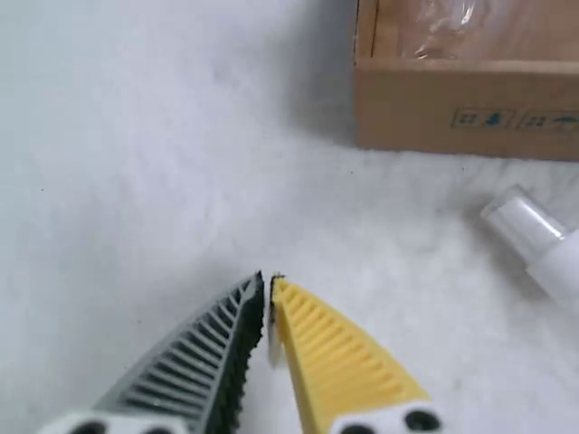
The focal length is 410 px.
Operator: Report the depth value at the surface at (108,362).
Robot: 168 millimetres
Operator: The box at (469,99) further away than the surface at (452,29)?
Robot: No
Operator: What's the camera depth reading for the surface at (433,139)?
Robot: 160 millimetres
Operator: i need the depth for the surface at (267,240)
Robot: 171 millimetres
Operator: Would the surface at (92,35) be farther from the viewpoint than the surface at (558,18)?
Robot: Yes
Operator: Quick one: depth of the surface at (207,94)?
Robot: 203 millimetres
Operator: Measure the straight-line distance from the surface at (92,35) to the box at (469,99).
Robot: 208 millimetres
